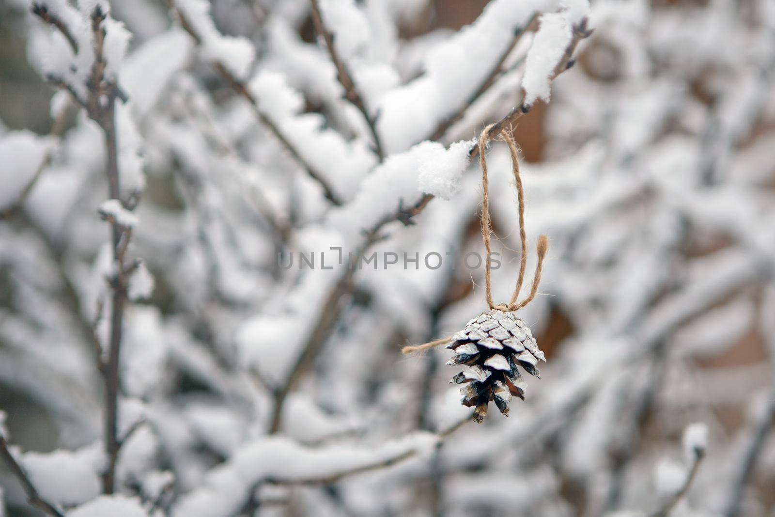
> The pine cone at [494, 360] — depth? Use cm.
Looks like 20.3 centimeters.
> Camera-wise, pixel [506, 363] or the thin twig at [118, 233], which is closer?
Pixel [506, 363], I think.
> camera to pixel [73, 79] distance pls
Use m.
Depth: 0.234 meters.
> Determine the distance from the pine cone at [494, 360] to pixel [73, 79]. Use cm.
approx 20.1 centimeters
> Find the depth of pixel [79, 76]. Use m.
0.232 meters from the camera.
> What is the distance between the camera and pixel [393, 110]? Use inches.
Pixel [393, 110] sits about 10.2 inches away.
